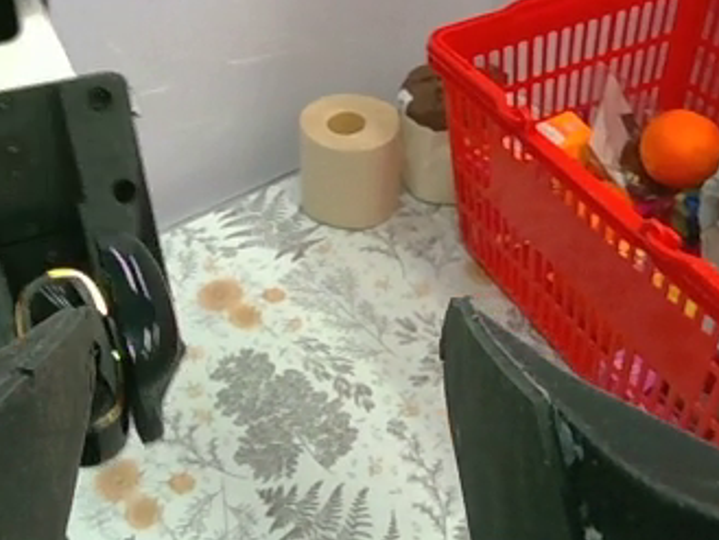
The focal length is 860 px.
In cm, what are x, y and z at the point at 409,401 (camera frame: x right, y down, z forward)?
(4.3, 11.4, 77.1)

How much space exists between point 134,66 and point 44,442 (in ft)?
2.594

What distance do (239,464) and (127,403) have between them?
1.733ft

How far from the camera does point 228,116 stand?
3.144 feet

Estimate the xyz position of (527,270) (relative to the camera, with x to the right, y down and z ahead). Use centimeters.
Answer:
(14.8, -0.1, 78.2)

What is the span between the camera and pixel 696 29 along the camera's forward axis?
0.865m

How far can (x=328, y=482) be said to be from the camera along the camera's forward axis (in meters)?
0.716

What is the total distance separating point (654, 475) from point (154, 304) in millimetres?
155

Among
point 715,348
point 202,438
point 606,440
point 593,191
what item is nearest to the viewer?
point 606,440

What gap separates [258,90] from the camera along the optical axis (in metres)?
0.960

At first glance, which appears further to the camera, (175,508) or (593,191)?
(175,508)

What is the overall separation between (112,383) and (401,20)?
882mm

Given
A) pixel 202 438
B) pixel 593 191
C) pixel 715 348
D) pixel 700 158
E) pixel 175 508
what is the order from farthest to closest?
pixel 700 158, pixel 202 438, pixel 175 508, pixel 593 191, pixel 715 348

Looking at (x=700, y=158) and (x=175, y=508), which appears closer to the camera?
(x=175, y=508)

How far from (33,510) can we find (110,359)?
0.106 meters

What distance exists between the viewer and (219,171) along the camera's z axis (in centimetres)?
99.7

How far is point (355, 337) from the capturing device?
82.3 cm

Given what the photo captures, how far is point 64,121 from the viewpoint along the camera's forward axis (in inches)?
10.54

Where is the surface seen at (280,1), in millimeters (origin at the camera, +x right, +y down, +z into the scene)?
(-85, -289, 905)

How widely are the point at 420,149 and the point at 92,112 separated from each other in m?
0.657

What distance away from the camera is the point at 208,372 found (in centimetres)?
79.6

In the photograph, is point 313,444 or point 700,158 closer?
point 313,444

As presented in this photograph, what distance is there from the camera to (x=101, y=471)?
0.723m
